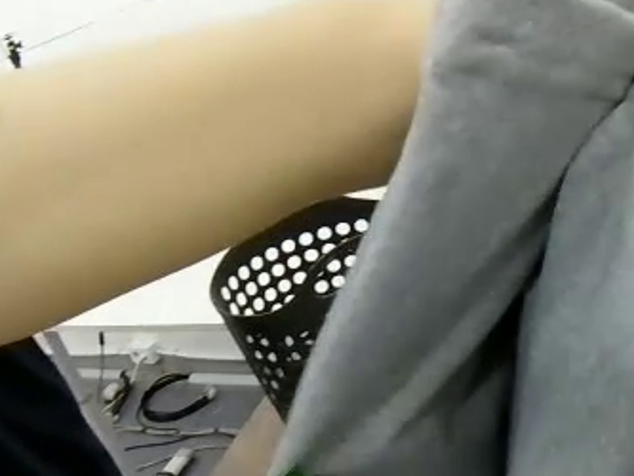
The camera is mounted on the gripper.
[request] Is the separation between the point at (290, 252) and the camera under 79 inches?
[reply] Yes
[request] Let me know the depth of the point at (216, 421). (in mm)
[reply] The camera is 2319 millimetres from the point at (216, 421).
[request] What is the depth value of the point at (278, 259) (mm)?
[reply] 835 millimetres from the camera.
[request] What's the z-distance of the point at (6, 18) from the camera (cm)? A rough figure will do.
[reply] 218 centimetres or so.
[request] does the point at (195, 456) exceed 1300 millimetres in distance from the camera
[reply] Yes
